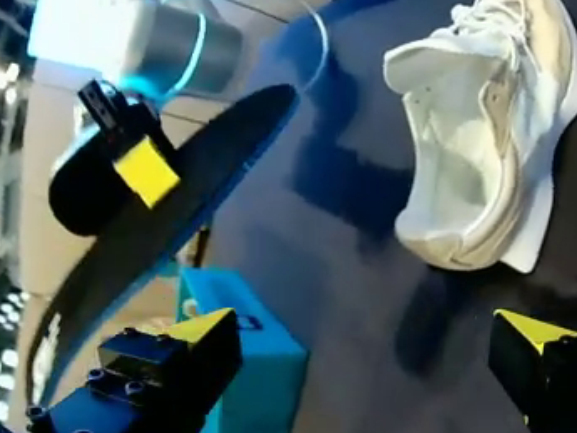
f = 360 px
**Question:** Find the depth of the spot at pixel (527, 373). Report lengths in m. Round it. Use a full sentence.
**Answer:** Looking through the camera, the spot at pixel (527, 373) is about 0.07 m away.

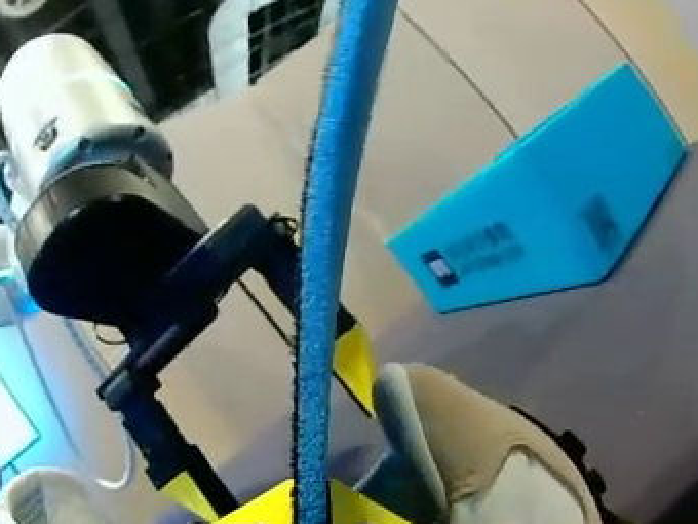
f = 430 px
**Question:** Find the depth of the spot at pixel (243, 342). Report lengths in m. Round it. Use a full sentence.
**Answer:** Looking through the camera, the spot at pixel (243, 342) is about 1.58 m away.

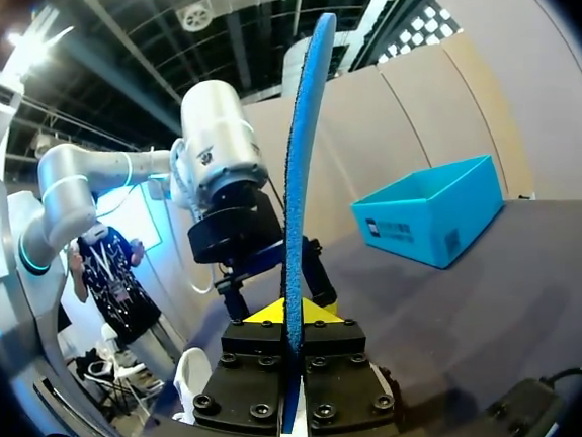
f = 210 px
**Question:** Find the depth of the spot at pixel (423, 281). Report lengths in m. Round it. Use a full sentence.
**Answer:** Looking through the camera, the spot at pixel (423, 281) is about 0.33 m away.

